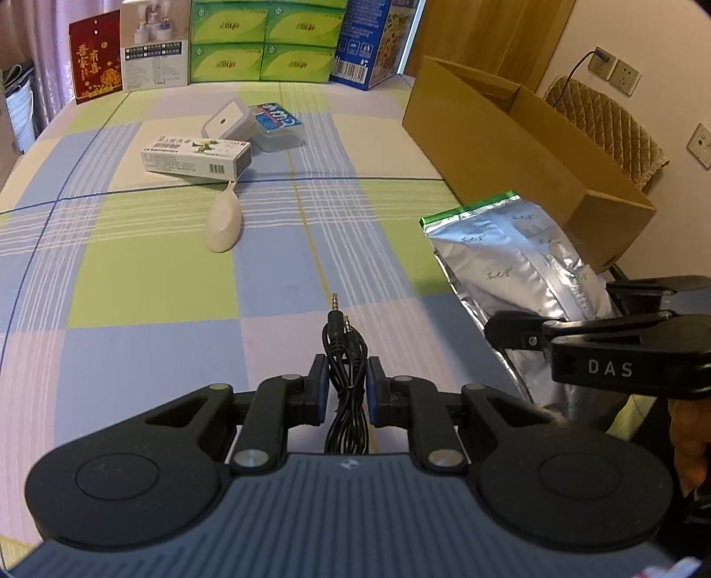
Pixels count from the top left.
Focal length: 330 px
[request] Depth to the point at (468,319), please. Reply in plain English.
[reply] The point at (468,319) lies at roughly 274 mm from the camera.
[request] Need depth of the checked bench at (156,285) from the camera. Reply in plain English.
[reply] The camera depth at the checked bench at (156,285) is 231 mm.
[request] Am I right that the point at (362,109) is closer to the camera than the point at (553,55), or not?
[reply] yes
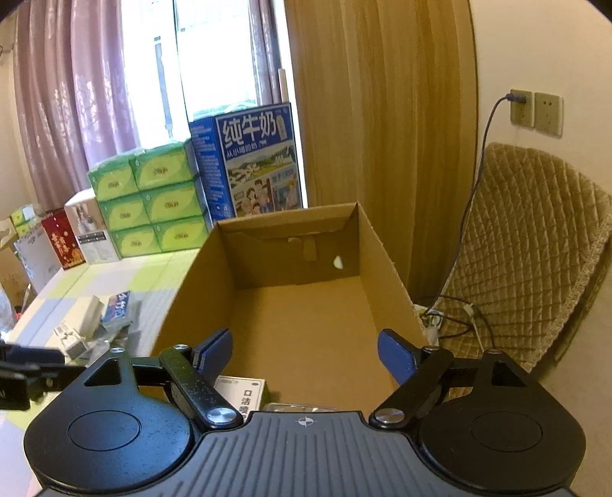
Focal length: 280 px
[request] Depth to the throat spray box at (241,394), please. Reply in plain English.
[reply] The throat spray box at (241,394) lies at roughly 250 mm from the camera.
[request] Need depth of the point at (451,178) from the camera. Reply in plain English.
[reply] The camera depth at the point at (451,178) is 712 mm.
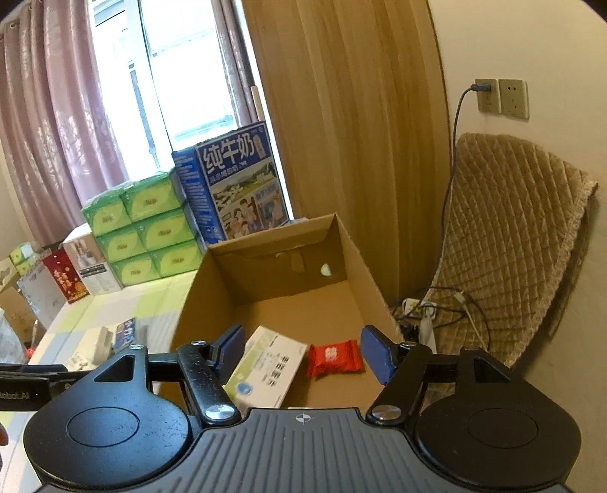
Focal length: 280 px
[request] Depth to the white-and-green medicine box at (264,367), please. Reply in plain English.
[reply] The white-and-green medicine box at (264,367) lies at roughly 310 mm from the camera.
[request] Need depth of the point at (182,45) from the camera. Reply in plain English.
[reply] The camera depth at the point at (182,45) is 1245 mm.
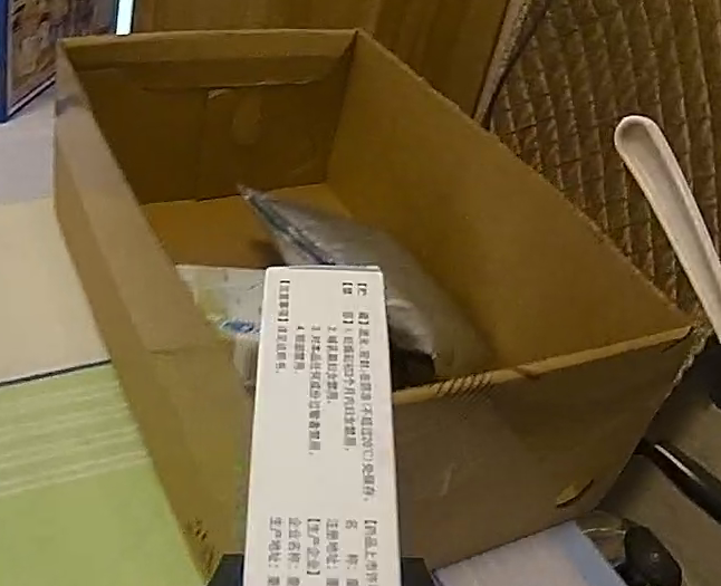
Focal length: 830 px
[request] Depth to the point at (542,140), please. Reply in plain English.
[reply] The point at (542,140) lies at roughly 940 mm from the camera.
[request] Need depth of the open cardboard box at (232,376) from the camera. Reply in plain English.
[reply] The camera depth at the open cardboard box at (232,376) is 264 mm.
